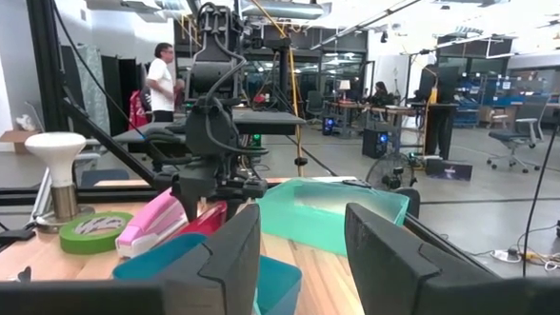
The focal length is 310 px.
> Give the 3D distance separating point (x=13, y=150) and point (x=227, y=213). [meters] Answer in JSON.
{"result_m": 5.09}
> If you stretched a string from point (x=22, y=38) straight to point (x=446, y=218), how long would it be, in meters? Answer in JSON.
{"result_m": 5.68}
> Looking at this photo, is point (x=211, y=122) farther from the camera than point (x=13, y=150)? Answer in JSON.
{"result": false}
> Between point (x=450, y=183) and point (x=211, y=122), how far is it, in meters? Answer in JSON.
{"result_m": 3.98}
